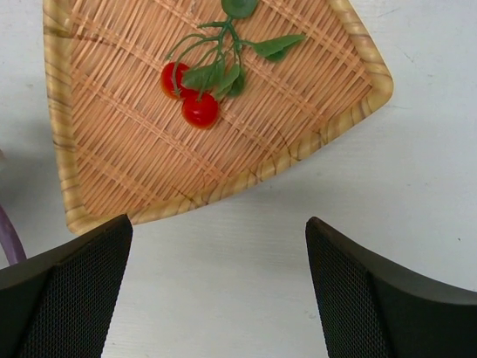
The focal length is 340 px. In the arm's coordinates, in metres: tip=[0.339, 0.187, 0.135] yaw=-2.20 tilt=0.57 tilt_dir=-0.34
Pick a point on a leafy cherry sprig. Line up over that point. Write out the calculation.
Leafy cherry sprig: at (201, 109)
Where the gripper would land: (248, 162)
Gap right in the image ≈ -0.033 m
Gap up in the image ≈ 0.035 m
Image right, in the arm's axes = (cos(yaw), sin(yaw)) = (cos(-2.20), sin(-2.20)) = (-0.589, -0.808)
Image up, in the arm's axes = (-sin(yaw), cos(yaw)) = (0.808, -0.589)
Move = gap right · image right + gap up · image up = -0.033 · (-0.589, -0.808) + 0.035 · (0.808, -0.589) = (0.048, 0.006) m
Target = tip + move = (0.339, 0.187) + (0.048, 0.006) = (0.387, 0.193) m
Length of the move = √(0.048² + 0.006²) = 0.048 m
Already lined up (within 0.02 m)? 0.048 ≥ 0.02, so no
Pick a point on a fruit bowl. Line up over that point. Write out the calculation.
Fruit bowl: at (64, 145)
Where the gripper would land: (248, 162)
Gap right in the image ≈ -0.127 m
Gap up in the image ≈ 0.011 m
Image right, in the arm's axes = (cos(yaw), sin(yaw)) = (cos(-2.20), sin(-2.20)) = (-0.589, -0.808)
Image up, in the arm's axes = (-sin(yaw), cos(yaw)) = (0.808, -0.589)
Move = gap right · image right + gap up · image up = -0.127 · (-0.589, -0.808) + 0.011 · (0.808, -0.589) = (0.084, 0.096) m
Target = tip + move = (0.339, 0.187) + (0.084, 0.096) = (0.423, 0.283) m
Length of the move = √(0.084² + 0.096²) = 0.128 m
Already lined up (within 0.02 m)? 0.128 ≥ 0.02, so no
